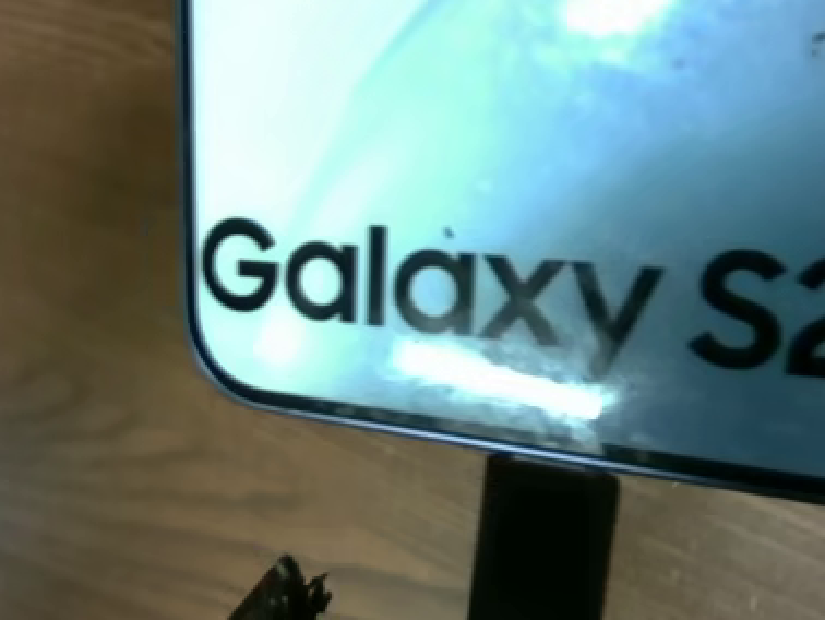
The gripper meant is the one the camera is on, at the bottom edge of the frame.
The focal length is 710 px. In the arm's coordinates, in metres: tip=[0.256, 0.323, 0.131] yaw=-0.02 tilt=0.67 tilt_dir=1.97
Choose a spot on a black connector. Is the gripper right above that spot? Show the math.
Black connector: at (548, 579)
Going straight down, the gripper lands at: (557, 531)
Offset right in the image ≈ 0.020 m
Offset up in the image ≈ 0.006 m (measured parallel to the ground, though from here the point appears below the landing spot)
Image right, in the arm's axes = (cos(yaw), sin(yaw)) = (cos(-0.02), sin(-0.02)) = (1.000, -0.020)
Image up, in the arm's axes = (-sin(yaw), cos(yaw)) = (0.020, 1.000)
Move = offset right · image right + offset up · image up = 0.020 · (1.000, -0.020) + 0.006 · (0.020, 1.000) = (0.020, 0.006) m
Target = tip + move = (0.256, 0.323) + (0.020, 0.006) = (0.276, 0.329) m
Distance to move = √(0.020² + 0.006²) = 0.021 m
Lined up (within 0.02 m)? 0.021 ≥ 0.02, so no
